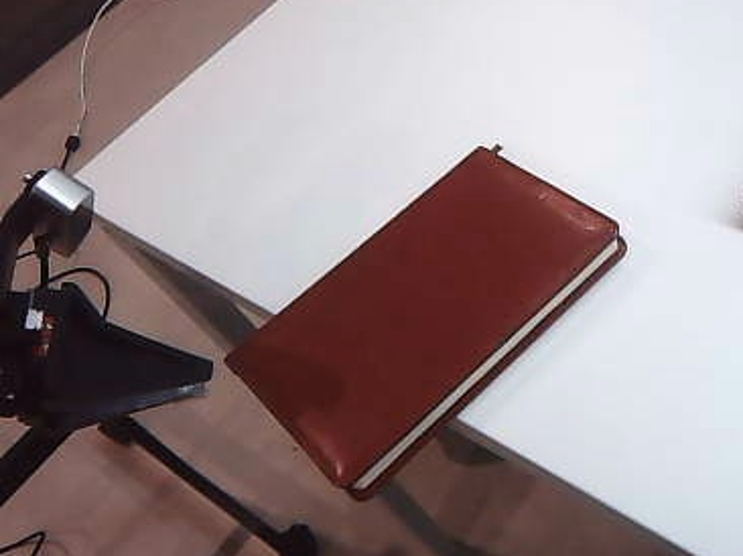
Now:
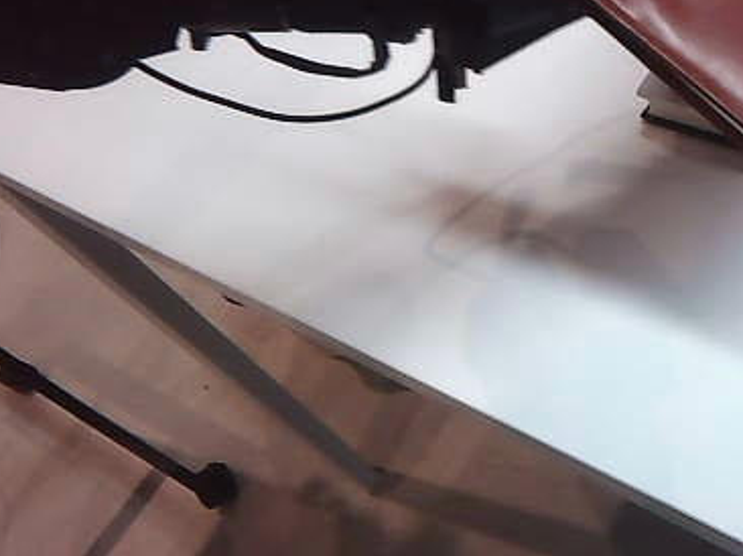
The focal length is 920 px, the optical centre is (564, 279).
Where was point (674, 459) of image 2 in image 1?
out of view
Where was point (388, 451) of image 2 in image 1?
[467, 525]
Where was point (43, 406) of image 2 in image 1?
[140, 458]
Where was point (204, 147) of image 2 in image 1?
[330, 222]
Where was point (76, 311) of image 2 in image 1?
hidden
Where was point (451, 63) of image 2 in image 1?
moved
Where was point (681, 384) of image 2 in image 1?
out of view
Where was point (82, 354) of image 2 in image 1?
[181, 409]
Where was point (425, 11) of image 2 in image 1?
moved
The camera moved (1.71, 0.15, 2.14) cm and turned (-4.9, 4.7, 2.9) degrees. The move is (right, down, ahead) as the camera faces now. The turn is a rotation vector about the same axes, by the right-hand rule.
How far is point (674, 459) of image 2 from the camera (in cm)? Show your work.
In image 1: out of view, so can't triangulate
Depth ≈ 42.1 cm
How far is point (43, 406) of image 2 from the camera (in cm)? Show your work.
In image 1: (140, 458)
Lens distortion: small
With the camera's turn undone = (140, 458) rotated by (4.9, -4.7, -2.9) degrees = (60, 407)
Shift in x = 60 - 43 = 17 px
Pixels from centre = 60 - 564 = -504 px
Depth = (focal length * move right - pixels from centre * move ahead) / shift = (920 * 1.71 - (-504) * 2.14) / 17 = (1573.2 - (-1078.56)) / 17 = 2651.76 / 17 = 156.0 cm
